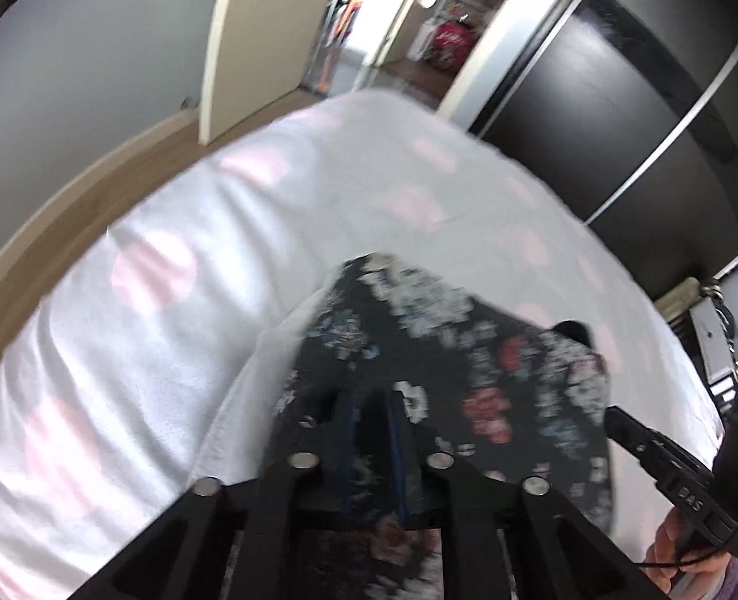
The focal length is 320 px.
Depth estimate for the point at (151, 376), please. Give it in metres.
0.116 m.
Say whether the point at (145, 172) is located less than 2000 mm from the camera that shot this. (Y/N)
Y.
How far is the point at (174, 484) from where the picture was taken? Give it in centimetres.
10.8 cm.
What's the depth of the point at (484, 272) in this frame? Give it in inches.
11.9 in.
